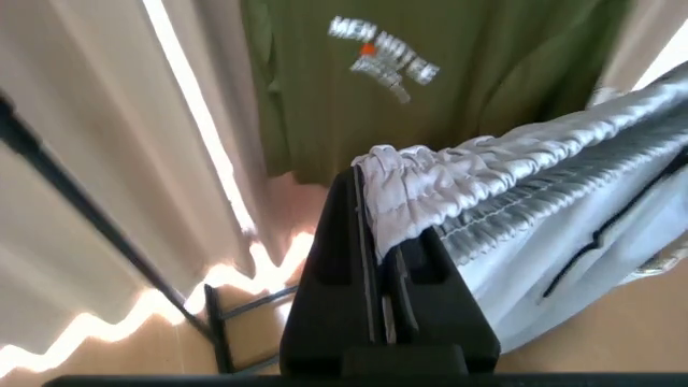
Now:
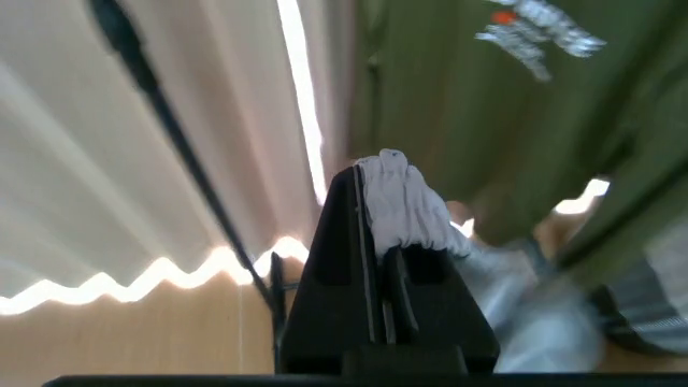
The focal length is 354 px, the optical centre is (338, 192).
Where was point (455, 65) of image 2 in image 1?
[336, 91]
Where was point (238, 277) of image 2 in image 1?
[171, 317]
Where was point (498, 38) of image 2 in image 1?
[364, 68]
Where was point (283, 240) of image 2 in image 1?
[214, 269]
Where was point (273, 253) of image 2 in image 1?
[205, 284]
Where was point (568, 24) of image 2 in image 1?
[411, 54]
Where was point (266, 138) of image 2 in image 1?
[175, 174]
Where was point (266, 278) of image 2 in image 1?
[201, 313]
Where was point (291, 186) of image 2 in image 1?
[211, 217]
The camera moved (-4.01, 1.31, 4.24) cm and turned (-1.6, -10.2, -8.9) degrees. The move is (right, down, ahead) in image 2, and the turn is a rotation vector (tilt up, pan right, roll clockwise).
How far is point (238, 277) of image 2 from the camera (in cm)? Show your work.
Match in image 1: (171, 317)
Lens distortion: small
Without the rotation = (171, 317) rotated by (1.6, 10.2, 8.9) degrees = (229, 278)
Parallax in x = 229 - 238 = -9 px, too small to triangulate
Estimated depth ≈ 103.8 cm
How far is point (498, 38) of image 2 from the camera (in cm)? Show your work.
Match in image 1: (364, 68)
Lens distortion: small
Without the rotation = (364, 68) rotated by (1.6, 10.2, 8.9) degrees = (450, 63)
Parallax in x = 450 - 498 = -48 px
Pixels from centre = 450 - 338 = 112 px
Depth = (focal length × move right - pixels from centre × move ahead) / parallax = (354 × (-4.01) - 112 × 4.24) / (-48) = (-1419.54 - 474.88) / (-48) = -1894.42 / (-48) = 39.5 cm
